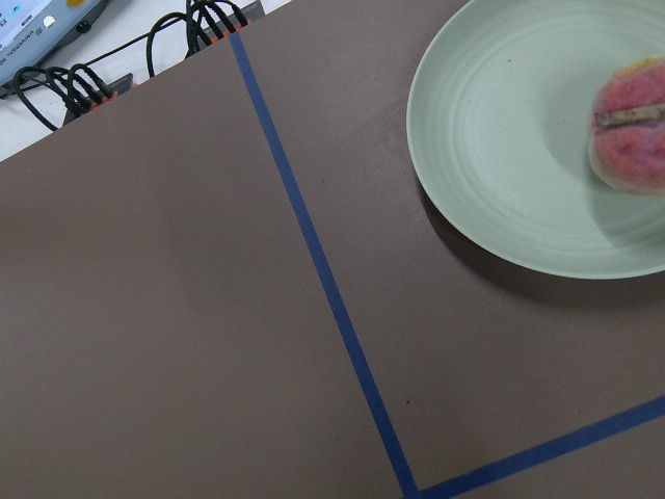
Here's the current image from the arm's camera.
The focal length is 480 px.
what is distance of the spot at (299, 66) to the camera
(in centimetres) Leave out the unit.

40.8

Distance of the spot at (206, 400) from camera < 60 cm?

yep

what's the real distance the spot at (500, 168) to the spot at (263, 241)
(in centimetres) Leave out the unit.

18.4

